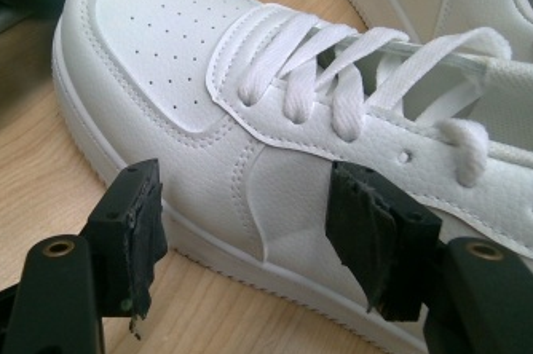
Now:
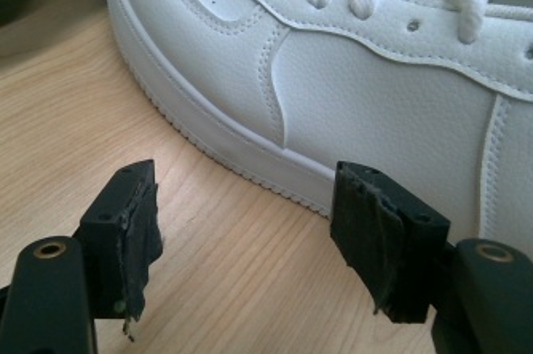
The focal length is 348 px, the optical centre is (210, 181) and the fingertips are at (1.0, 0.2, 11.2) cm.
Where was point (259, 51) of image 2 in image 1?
[231, 168]
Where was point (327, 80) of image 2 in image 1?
[309, 200]
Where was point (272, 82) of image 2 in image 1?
[247, 201]
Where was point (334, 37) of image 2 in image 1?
[315, 158]
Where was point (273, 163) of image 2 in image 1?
[253, 272]
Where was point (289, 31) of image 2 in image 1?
[264, 147]
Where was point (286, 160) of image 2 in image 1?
[267, 272]
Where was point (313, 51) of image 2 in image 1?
[292, 171]
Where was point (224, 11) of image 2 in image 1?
[187, 120]
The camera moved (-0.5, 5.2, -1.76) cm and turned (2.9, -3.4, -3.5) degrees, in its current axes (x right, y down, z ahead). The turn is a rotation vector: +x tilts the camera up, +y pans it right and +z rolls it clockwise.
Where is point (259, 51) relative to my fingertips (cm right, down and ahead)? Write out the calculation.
In image 1: (231, 168)
Lens distortion: small
Without the rotation = (231, 168) rotated by (-2.9, 3.4, 3.5) degrees = (252, 188)
Parallax in y = 188 - 51 = 137 px
Pixels from centre = 188 - 181 = 7 px
Depth = (focal length * move down - pixels from centre * move ahead) / parallax = (348 * 5.2 - 7 * (-1.76)) / 137 = (1809.6 - (-12.32)) / 137 = 1821.92 / 137 = 13.3 cm
Right of the camera = (x - centre x) * depth / focal length = (259 - 210) * 13.3 / 348 = 1.9 cm
Down from the camera = (y - centre y) * depth / focal length = (51 - 181) * 13.3 / 348 = -5.0 cm
Offset = (right, down, depth) - fingertips = (1.9, -5.0, 13.3) - (1.0, 0.2, 11.2) = (0.9, -5.2, 2.1) cm
Between the fingers? no
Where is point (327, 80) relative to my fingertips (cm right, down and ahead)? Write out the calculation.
In image 1: (309, 200)
Lens distortion: small
Without the rotation = (309, 200) rotated by (-2.9, 3.4, 3.5) degrees = (330, 225)
Parallax in y = 225 - 80 = 145 px
Pixels from centre = 225 - 181 = 44 px
Depth = (focal length * move down - pixels from centre * move ahead) / parallax = (348 * 5.2 - 44 * (-1.76)) / 145 = (1809.6 - (-77.44)) / 145 = 1887.04 / 145 = 13.0 cm
Right of the camera = (x - centre x) * depth / focal length = (327 - 210) * 13.0 / 348 = 4.4 cm
Down from the camera = (y - centre y) * depth / focal length = (80 - 181) * 13.0 / 348 = -3.8 cm
Offset = (right, down, depth) - fingertips = (4.4, -3.8, 13.0) - (1.0, 0.2, 11.2) = (3.4, -4.0, 1.8) cm
Between the fingers? no
